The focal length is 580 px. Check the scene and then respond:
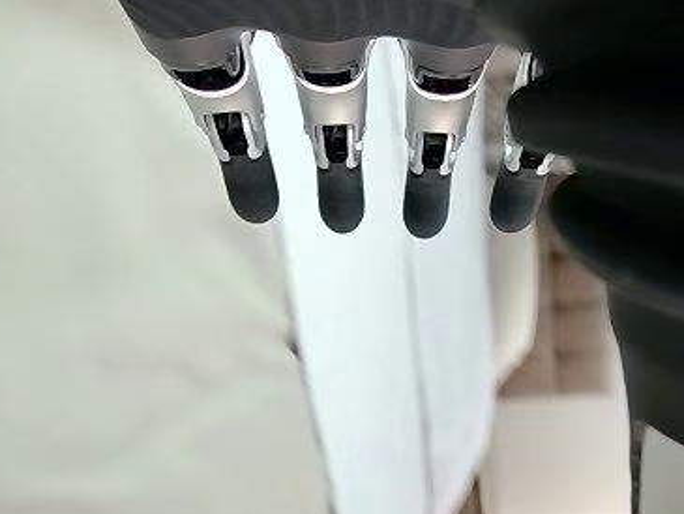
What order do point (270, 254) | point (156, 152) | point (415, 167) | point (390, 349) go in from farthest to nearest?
point (390, 349), point (270, 254), point (156, 152), point (415, 167)

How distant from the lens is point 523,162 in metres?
0.146

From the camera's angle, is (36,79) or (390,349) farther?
(390,349)

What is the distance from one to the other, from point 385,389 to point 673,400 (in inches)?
30.90

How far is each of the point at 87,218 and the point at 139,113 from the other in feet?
0.288

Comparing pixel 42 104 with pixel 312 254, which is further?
pixel 312 254

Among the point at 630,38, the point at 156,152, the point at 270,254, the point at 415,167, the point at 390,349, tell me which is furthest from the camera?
the point at 390,349

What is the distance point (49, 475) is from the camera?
34.1cm

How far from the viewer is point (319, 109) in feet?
0.507

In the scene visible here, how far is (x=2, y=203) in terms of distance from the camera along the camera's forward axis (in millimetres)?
333

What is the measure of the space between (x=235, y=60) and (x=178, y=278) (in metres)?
0.334

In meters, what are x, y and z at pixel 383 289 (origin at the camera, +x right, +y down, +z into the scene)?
(0.061, 0.048, 0.833)

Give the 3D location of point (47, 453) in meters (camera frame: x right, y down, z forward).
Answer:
(-0.172, 0.115, 0.341)

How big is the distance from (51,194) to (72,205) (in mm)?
14

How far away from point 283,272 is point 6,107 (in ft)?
0.936

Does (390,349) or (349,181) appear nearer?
(349,181)

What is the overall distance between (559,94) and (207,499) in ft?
1.519

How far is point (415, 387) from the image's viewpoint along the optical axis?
37.72 inches

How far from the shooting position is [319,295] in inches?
25.45

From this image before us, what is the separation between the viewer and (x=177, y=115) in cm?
45.6

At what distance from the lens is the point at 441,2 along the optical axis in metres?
0.084

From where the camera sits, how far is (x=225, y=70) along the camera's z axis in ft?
0.424

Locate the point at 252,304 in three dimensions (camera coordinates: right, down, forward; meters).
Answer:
(-0.079, 0.044, 0.528)
